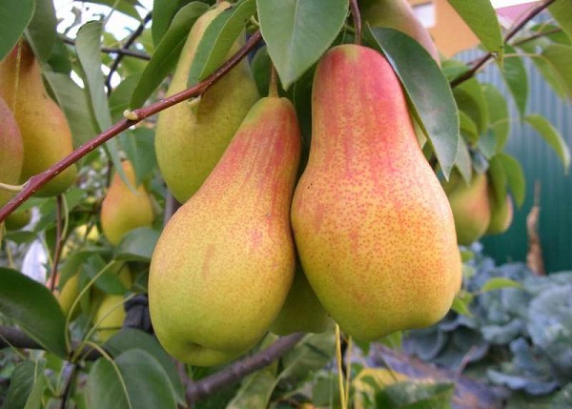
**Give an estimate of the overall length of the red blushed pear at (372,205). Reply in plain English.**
That's around 11.6cm.

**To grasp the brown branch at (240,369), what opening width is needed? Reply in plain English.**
Somewhere near 1.0cm.

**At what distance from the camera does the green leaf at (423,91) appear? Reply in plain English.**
I'd say 38.0cm.

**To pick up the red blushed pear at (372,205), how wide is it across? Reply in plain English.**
Roughly 6.2cm.

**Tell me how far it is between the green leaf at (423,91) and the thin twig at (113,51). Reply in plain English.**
25.3cm

